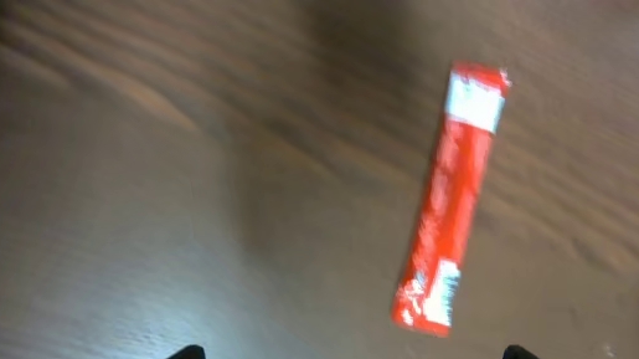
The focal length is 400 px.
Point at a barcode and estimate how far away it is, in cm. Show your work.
Position in the image: (438, 304)
Edges: (435, 322), (447, 260)
Apparent span = sqrt((447 - 435)^2 + (322 - 260)^2) = 63 px
Real span ≈ 3.8 cm
Distance = focal length * real span / apparent span = 400 * 3.8 / 63 = 24.1 cm
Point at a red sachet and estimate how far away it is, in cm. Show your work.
Position in the image: (479, 85)
Edges: (418, 329), (482, 67)
Apparent span = sqrt((482 - 418)^2 + (329 - 67)^2) = 270 px
Real span ≈ 16.3 cm
Distance = focal length * real span / apparent span = 400 * 16.3 / 270 = 24.1 cm
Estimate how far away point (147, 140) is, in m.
0.20
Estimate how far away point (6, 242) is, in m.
0.19
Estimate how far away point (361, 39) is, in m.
0.23
